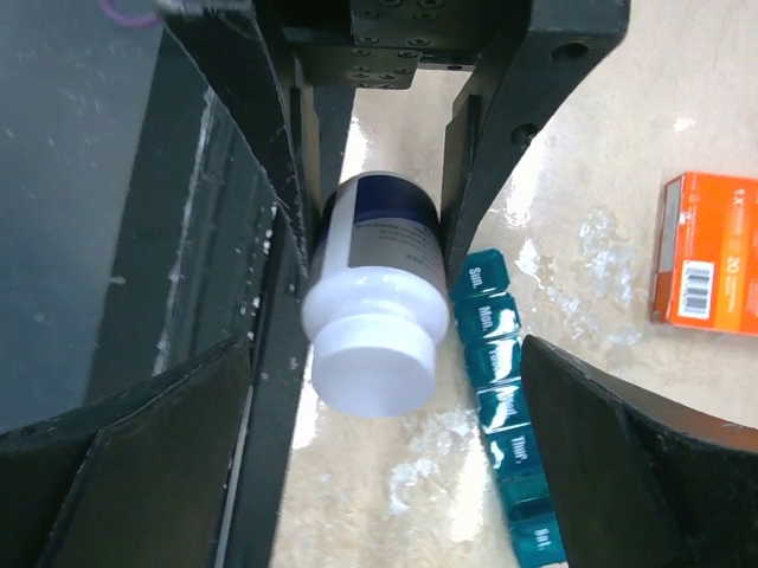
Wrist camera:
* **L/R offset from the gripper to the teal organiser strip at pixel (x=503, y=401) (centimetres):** right 7.4
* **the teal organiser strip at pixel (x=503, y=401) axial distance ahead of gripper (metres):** 0.052
